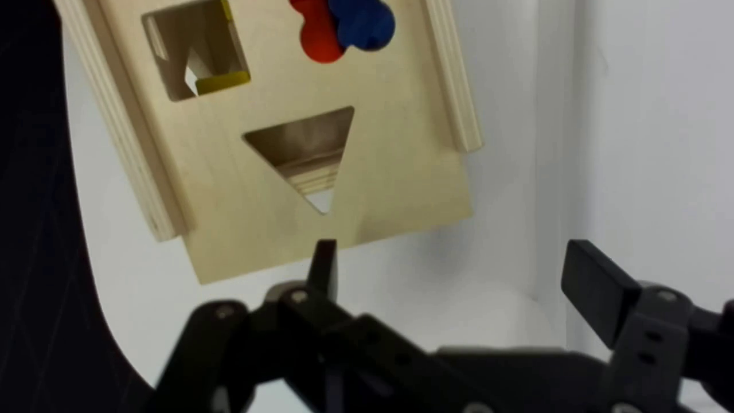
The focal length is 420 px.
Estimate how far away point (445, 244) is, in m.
0.32
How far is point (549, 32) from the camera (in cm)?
28.8
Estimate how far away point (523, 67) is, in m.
0.29
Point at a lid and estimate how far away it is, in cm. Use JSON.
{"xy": [408, 190], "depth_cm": 18.3}
